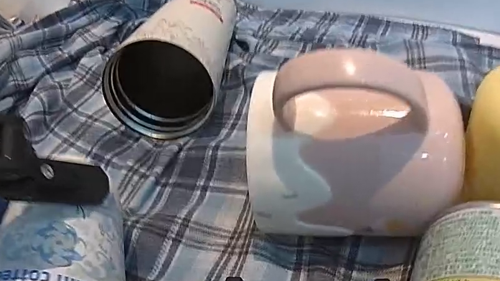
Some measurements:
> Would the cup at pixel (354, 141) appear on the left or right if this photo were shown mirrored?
Left
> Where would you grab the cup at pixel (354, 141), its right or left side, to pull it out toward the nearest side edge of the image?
Right
